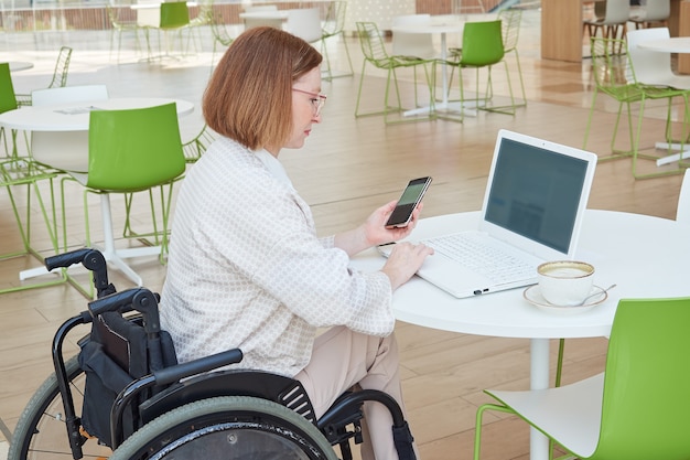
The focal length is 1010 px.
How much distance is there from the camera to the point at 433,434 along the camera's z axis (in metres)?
2.89

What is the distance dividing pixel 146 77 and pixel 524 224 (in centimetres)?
1039

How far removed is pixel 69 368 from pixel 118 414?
431 millimetres

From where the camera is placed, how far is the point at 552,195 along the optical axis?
2025 millimetres

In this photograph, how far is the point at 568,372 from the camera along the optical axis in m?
3.30

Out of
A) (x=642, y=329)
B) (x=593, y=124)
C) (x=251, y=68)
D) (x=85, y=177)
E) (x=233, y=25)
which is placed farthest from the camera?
(x=233, y=25)

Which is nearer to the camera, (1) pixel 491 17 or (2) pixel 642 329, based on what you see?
(2) pixel 642 329

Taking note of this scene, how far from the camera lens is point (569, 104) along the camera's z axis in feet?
28.4

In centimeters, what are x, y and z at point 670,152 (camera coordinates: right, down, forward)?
(213, -50, 658)

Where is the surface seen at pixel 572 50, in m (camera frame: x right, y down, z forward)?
(2.66, -2.10, 11.73)

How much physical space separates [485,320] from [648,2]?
36.5 ft

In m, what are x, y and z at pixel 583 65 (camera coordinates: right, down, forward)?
(2.69, -1.85, 11.34)

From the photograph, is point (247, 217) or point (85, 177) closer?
point (247, 217)

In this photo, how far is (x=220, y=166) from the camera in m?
1.93

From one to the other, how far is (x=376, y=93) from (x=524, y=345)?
268 inches

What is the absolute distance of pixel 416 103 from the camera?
913 cm

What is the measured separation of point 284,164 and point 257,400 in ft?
17.8

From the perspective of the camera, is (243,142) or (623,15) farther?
(623,15)

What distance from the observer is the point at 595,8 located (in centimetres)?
1190

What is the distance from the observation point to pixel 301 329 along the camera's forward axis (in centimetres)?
194

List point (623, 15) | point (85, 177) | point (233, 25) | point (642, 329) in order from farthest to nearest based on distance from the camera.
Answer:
1. point (233, 25)
2. point (623, 15)
3. point (85, 177)
4. point (642, 329)

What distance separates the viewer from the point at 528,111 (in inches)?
329

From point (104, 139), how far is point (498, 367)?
190cm
